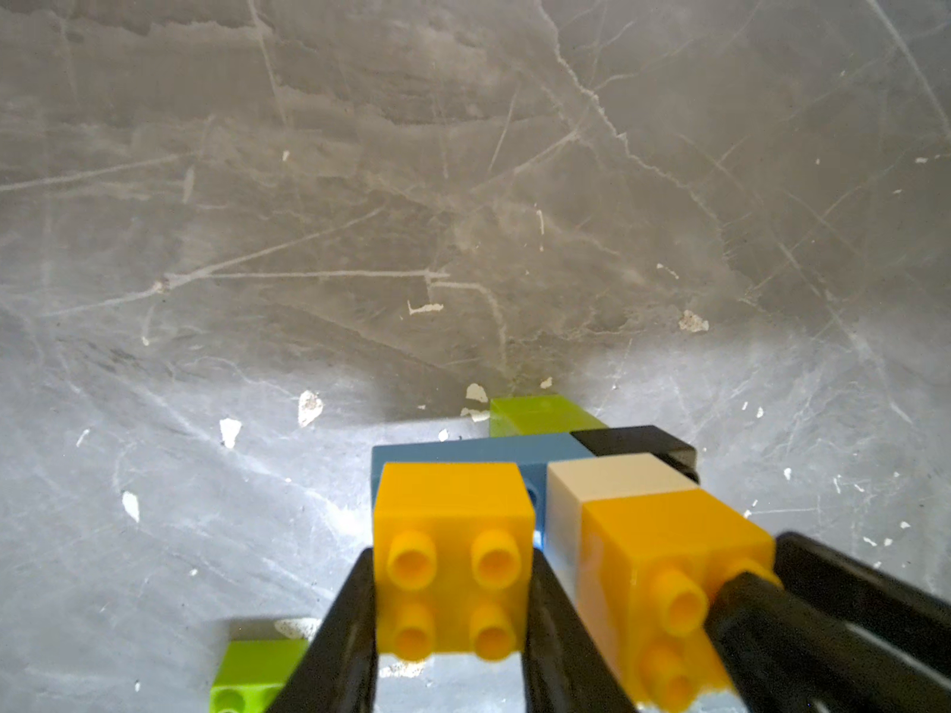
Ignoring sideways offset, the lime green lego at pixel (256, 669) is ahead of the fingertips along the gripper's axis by 2.1 cm.
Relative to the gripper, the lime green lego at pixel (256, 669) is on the left.
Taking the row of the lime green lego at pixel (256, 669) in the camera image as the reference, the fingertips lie above it.
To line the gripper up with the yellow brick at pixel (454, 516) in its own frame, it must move 2.4 cm up.
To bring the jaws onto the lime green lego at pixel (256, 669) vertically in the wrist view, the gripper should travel 8.3 cm down.
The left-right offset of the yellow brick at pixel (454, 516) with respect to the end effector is 0.2 cm right.
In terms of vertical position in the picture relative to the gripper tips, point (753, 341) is further up.
